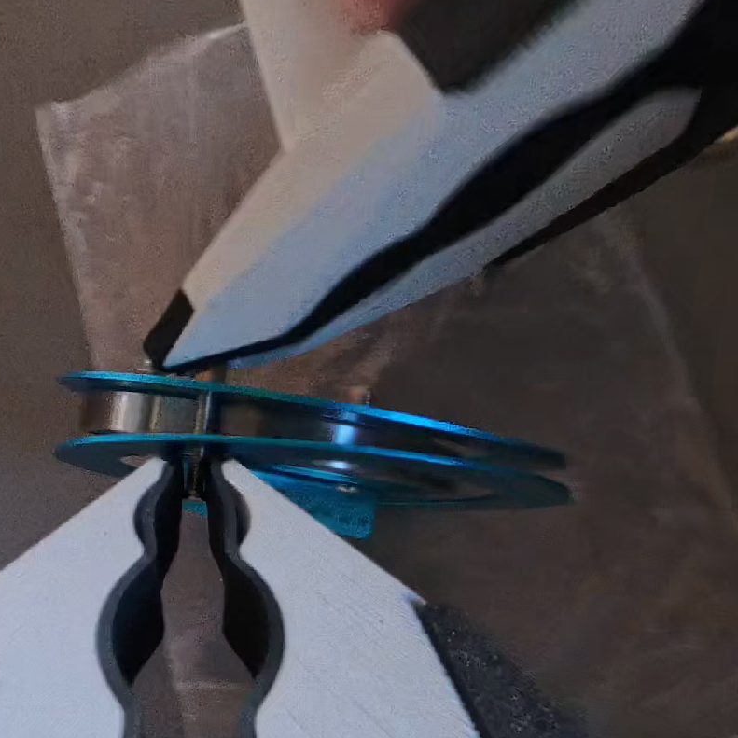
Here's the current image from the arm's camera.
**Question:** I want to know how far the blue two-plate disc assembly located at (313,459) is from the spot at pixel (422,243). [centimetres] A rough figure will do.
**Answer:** Close to 4 centimeters.

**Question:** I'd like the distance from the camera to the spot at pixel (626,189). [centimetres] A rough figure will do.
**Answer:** It's about 17 centimeters away.

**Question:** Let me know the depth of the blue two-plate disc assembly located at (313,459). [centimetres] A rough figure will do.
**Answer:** That's 14 centimeters.

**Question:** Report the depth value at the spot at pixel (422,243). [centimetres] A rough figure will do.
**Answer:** That's 14 centimeters.

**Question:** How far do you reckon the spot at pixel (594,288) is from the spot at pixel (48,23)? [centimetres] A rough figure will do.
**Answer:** Looks like 22 centimeters.

